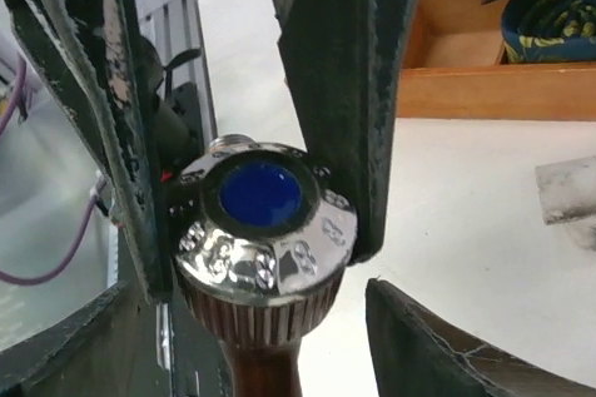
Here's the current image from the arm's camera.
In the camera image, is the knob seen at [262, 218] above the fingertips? yes
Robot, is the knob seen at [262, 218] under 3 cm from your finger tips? no
